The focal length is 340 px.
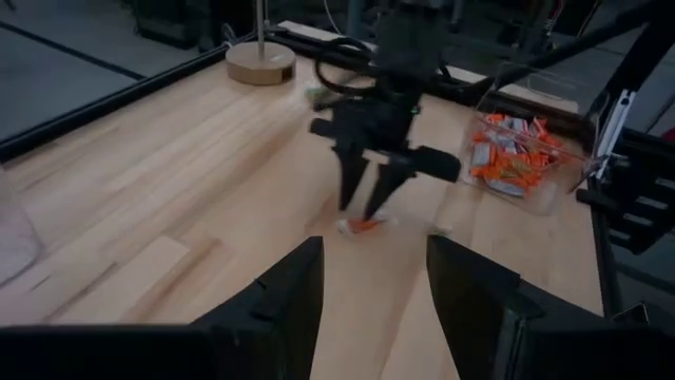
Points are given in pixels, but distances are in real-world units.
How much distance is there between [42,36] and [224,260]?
10.868 ft

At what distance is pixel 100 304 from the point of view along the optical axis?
0.31 metres

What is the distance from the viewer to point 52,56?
2.36 metres

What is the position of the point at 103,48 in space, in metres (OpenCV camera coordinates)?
(-1.777, -1.091, 2.546)

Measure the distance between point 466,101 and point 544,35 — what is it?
322.3 centimetres

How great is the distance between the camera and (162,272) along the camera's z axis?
345 millimetres

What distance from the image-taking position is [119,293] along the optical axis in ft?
1.06

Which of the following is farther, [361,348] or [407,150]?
[407,150]

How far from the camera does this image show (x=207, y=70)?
26.77 inches

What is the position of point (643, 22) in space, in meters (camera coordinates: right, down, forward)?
(0.456, -0.255, 0.508)

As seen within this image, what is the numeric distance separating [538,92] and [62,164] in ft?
2.58

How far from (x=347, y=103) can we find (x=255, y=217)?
0.17 m

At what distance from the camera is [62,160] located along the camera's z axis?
1.469 feet

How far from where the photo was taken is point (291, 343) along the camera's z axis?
0.07 metres

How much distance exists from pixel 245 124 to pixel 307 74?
22.4 cm

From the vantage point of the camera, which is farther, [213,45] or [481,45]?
[481,45]

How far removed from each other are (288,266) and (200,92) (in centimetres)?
61.6

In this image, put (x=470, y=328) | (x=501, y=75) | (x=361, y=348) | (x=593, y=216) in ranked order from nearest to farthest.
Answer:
(x=470, y=328), (x=361, y=348), (x=593, y=216), (x=501, y=75)

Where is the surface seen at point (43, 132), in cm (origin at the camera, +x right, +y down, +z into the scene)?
(-40.6, -8.3, 46.4)

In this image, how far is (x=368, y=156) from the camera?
44.0cm

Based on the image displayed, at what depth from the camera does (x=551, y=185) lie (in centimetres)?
50.2

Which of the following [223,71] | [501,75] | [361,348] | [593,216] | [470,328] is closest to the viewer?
[470,328]

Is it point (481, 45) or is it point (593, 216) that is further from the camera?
point (481, 45)
